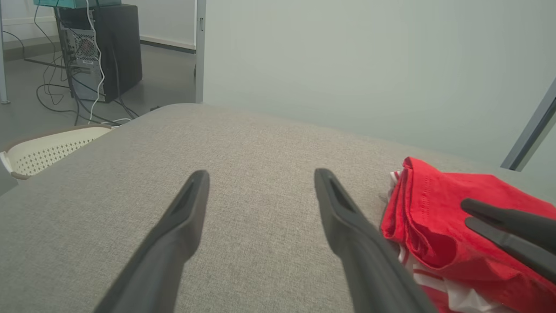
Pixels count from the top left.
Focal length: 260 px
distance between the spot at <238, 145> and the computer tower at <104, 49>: 1.185 meters
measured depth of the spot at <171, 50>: 2.881 meters
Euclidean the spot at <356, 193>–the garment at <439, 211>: 0.097 meters
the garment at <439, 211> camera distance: 0.264 meters
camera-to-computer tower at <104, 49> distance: 1.190 meters
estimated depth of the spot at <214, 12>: 0.749 meters
